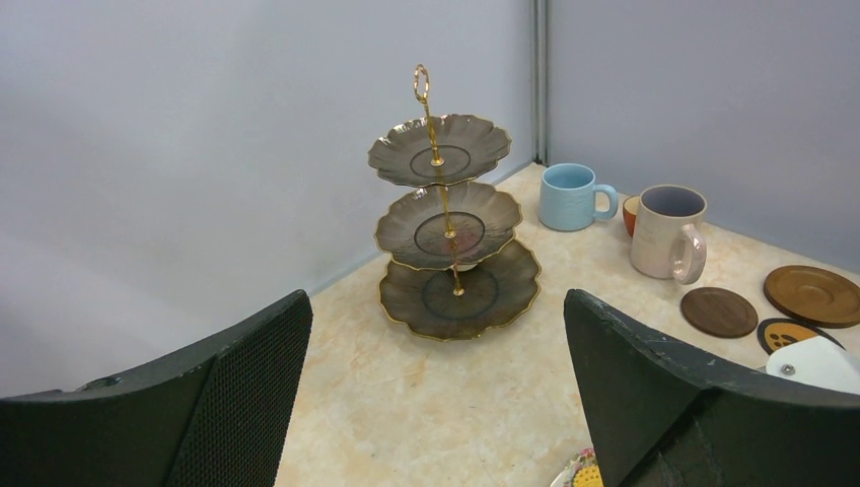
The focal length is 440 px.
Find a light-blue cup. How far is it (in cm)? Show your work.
Location: (568, 188)
Edges: (578, 164), (578, 229)
Size in the image = 229 - 164 = 65 px
Real size: about 11.8 cm
Depth = focal length * real size / size in the image = 440 * 11.8 / 65 = 79.9 cm
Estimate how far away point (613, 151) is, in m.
0.891
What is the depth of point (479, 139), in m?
0.560
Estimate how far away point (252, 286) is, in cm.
70.4
